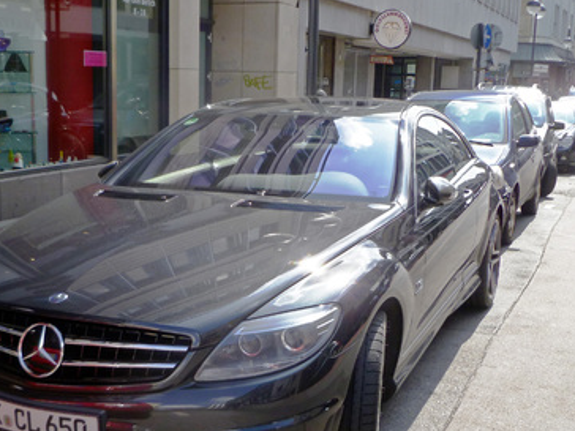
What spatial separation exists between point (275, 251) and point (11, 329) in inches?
42.3

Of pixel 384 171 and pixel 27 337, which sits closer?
pixel 27 337

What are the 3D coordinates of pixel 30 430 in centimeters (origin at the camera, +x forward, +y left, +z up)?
(295, 89, -75)

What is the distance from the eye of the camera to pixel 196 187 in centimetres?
456

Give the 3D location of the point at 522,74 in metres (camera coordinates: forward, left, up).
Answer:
(60.58, -15.83, 9.50)

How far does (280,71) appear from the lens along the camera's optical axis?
1634cm

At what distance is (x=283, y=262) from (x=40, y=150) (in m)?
7.69

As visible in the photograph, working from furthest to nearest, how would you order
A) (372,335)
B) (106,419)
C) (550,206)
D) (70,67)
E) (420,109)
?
(550,206)
(70,67)
(420,109)
(372,335)
(106,419)

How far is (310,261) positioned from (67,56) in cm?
826

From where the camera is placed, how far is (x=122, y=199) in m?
4.36

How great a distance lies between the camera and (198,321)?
117 inches

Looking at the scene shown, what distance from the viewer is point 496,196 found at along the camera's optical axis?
6760mm

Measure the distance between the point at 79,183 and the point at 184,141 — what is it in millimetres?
5858

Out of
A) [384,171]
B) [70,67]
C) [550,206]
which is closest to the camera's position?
[384,171]

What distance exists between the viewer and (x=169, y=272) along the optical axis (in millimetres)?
3305

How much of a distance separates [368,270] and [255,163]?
131 centimetres

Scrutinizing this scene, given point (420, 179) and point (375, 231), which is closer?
point (375, 231)

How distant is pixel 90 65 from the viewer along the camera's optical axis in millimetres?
11247

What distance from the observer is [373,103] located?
5492 mm

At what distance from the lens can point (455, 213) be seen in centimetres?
521

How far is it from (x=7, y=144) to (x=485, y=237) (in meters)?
5.92

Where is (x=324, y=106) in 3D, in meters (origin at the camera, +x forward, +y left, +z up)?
(5.28, -0.22, 0.65)

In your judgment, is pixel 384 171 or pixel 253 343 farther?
pixel 384 171
